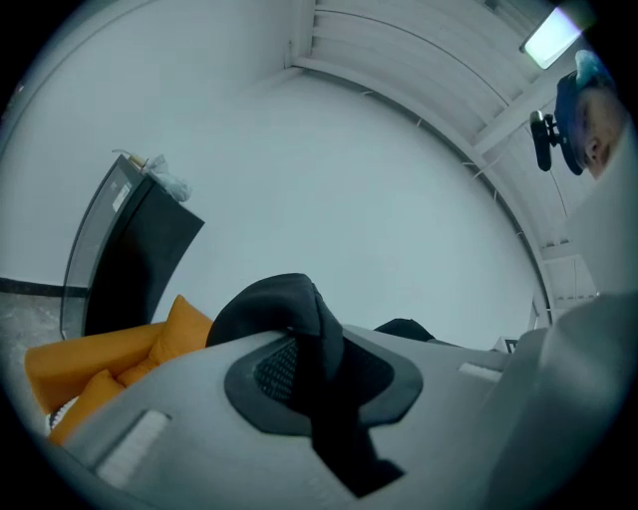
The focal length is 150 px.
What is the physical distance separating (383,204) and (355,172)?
250mm

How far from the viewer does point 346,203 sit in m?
0.773

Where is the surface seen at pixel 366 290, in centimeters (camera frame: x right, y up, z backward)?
(23.3, -17.9, -69.9)

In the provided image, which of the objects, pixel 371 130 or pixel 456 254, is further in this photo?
pixel 371 130

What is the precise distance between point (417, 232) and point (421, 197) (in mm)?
269

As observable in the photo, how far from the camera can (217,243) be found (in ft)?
2.131

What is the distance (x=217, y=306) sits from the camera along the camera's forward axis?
0.595 meters

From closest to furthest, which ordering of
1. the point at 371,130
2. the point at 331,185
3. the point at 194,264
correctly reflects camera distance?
1. the point at 194,264
2. the point at 331,185
3. the point at 371,130

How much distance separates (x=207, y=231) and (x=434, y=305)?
4.241 ft

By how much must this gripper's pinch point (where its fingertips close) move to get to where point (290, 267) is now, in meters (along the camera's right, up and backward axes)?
(-0.132, -0.011, -0.566)

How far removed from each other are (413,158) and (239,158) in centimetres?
119.5

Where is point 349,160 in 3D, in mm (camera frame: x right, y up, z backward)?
(191, 566, -830)

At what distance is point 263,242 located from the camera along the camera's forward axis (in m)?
0.681

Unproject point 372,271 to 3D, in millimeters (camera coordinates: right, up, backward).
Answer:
(269, -90, -722)

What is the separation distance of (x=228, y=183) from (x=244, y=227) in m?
0.282

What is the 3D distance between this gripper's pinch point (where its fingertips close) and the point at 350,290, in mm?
609

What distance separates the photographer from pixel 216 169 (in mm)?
706

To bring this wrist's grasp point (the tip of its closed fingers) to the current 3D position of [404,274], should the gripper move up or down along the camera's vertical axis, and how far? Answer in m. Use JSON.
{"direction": "down", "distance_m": 0.060}

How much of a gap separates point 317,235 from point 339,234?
4.30 inches

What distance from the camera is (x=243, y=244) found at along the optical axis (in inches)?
26.25

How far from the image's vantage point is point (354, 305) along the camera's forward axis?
678 millimetres

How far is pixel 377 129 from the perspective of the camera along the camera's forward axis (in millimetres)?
925

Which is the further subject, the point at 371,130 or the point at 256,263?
the point at 371,130

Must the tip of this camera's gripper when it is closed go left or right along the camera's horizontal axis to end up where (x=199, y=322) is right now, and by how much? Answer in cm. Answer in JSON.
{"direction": "left", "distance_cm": 46.5}

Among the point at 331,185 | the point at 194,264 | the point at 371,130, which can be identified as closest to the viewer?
the point at 194,264

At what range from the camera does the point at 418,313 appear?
70.8 centimetres
